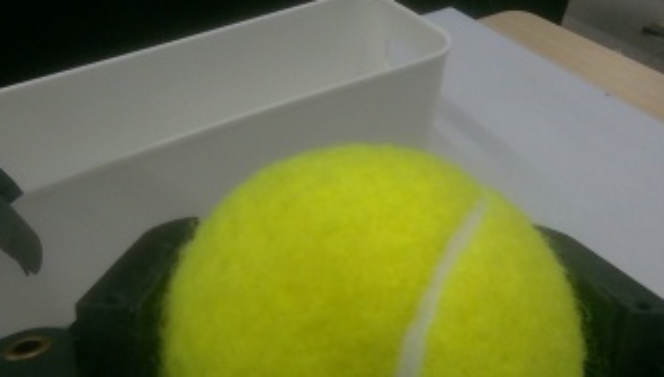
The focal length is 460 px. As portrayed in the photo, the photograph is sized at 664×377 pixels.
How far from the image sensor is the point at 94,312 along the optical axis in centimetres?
6.0

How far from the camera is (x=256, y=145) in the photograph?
0.720 feet

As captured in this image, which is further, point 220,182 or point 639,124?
point 639,124

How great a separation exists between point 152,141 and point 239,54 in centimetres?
7.6

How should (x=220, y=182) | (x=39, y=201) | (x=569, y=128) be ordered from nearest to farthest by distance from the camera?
(x=39, y=201) → (x=220, y=182) → (x=569, y=128)

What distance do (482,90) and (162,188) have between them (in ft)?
0.934

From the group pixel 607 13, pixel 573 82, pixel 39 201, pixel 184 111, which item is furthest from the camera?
pixel 607 13

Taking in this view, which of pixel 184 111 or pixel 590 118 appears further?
pixel 590 118

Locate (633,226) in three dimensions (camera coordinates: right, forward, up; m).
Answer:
(0.177, 0.279, -0.023)

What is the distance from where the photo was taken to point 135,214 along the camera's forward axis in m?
0.208

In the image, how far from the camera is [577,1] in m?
2.218

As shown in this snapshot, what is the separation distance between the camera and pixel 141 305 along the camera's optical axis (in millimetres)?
61

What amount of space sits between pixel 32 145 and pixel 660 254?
355mm

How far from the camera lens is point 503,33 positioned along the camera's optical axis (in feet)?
1.674

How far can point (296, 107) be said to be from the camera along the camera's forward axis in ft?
0.712

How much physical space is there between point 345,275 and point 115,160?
0.548ft

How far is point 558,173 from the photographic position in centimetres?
31.6

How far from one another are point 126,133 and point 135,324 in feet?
0.782

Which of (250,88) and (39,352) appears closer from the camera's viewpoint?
(39,352)

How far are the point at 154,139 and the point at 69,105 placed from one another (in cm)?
5.1

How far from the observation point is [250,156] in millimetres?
222

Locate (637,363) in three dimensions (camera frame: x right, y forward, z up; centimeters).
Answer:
(4.4, 6.8, -2.6)

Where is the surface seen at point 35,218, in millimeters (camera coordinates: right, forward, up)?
(-124, 186, -12)
